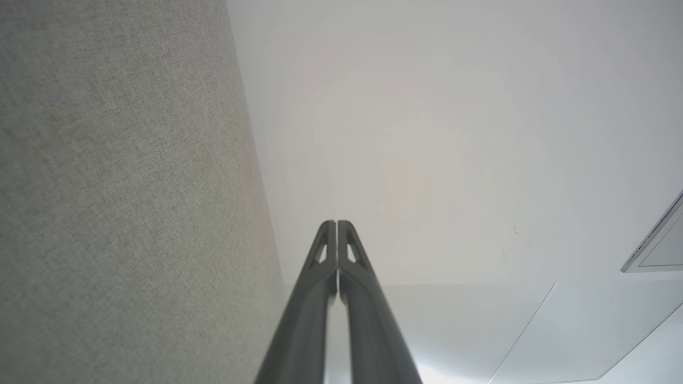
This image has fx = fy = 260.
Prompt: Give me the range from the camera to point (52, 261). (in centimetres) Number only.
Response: 11.9

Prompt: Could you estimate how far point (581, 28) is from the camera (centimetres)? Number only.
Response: 36.4

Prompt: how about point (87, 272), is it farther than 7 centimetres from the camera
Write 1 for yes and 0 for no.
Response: 1

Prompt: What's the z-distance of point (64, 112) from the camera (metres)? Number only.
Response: 0.123

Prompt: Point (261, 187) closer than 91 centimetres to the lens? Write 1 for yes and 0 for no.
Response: 1

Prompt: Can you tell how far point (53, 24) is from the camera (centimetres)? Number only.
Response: 11.5

